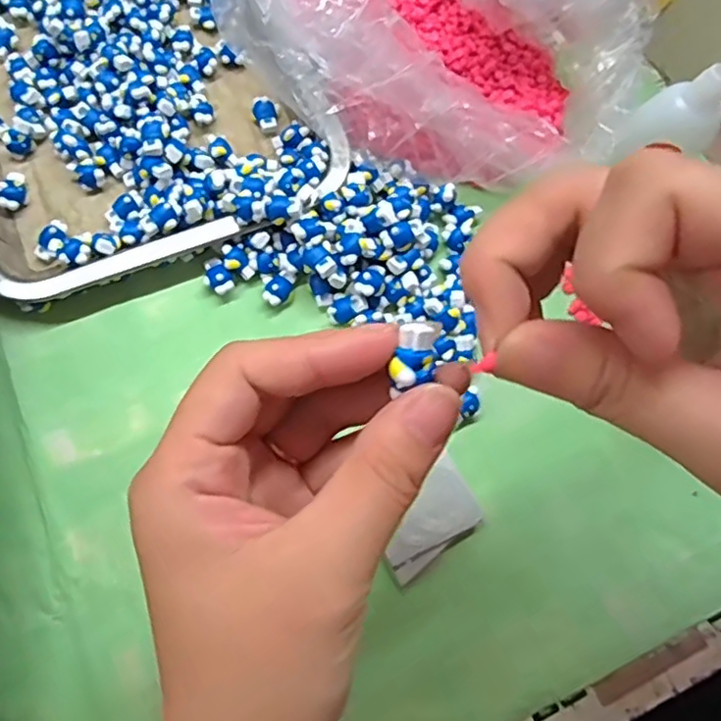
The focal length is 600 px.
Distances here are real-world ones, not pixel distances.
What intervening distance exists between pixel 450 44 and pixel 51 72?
0.777 feet

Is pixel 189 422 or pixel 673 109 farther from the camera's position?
pixel 673 109

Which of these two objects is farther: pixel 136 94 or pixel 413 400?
pixel 136 94

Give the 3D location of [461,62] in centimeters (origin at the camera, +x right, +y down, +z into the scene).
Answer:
(5.8, -17.7, 35.1)

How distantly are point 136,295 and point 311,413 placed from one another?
17.2cm

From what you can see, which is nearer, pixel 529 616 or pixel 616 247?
pixel 616 247

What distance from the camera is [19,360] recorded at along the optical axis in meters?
0.29

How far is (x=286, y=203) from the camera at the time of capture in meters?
0.30

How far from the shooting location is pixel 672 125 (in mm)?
327

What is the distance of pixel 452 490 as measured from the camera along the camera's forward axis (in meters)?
0.30

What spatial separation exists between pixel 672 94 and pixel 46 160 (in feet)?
1.12

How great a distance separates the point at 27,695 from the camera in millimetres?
262

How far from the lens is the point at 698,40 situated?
37.4cm

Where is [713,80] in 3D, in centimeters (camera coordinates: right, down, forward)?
(17.2, -13.9, 30.8)

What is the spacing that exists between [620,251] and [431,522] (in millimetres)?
195

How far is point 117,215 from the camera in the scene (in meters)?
0.31

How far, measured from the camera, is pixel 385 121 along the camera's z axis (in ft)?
1.04

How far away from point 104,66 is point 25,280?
0.13 metres

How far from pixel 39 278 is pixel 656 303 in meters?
0.28

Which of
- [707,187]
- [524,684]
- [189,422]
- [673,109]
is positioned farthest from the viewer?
[673,109]

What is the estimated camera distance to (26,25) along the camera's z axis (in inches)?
13.09

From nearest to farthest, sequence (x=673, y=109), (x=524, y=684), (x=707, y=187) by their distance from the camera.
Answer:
(x=707, y=187)
(x=524, y=684)
(x=673, y=109)

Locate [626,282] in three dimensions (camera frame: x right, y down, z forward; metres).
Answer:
(0.053, -0.017, 0.129)
